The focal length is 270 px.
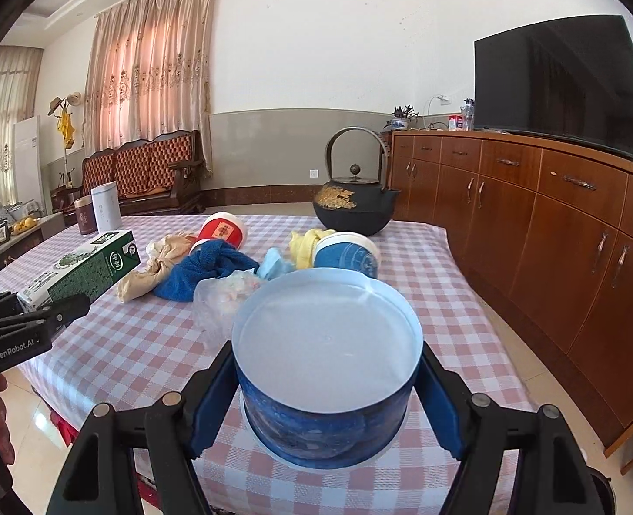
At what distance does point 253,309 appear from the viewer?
0.096 m

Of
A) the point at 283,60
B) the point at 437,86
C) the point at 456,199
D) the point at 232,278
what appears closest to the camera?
the point at 232,278

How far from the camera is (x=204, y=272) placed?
273 millimetres

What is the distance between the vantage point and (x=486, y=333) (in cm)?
21.3

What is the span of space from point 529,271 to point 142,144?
125.10 inches

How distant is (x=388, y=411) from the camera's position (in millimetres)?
71

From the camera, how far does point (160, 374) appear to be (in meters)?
0.175

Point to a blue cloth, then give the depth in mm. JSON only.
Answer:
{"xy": [205, 270], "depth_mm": 274}

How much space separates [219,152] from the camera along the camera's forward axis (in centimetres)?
242.7

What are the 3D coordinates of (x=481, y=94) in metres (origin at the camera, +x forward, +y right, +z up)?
(1.195, 1.008, 1.039)

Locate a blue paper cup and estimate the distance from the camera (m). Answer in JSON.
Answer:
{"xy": [326, 365], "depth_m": 0.076}

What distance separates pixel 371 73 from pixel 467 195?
1908 millimetres

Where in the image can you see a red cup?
[222, 233]

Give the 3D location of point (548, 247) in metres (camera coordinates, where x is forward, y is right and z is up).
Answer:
(0.672, 0.807, 0.052)

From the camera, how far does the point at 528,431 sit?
4.8 cm

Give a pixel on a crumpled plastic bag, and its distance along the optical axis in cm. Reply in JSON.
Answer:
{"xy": [222, 296], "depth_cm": 20.7}

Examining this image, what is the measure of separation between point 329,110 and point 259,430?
2.733 metres

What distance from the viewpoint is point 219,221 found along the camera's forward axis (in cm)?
35.2

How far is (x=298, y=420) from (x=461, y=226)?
1.406 meters

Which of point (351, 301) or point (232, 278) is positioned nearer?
point (351, 301)

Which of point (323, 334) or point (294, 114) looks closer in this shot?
point (323, 334)
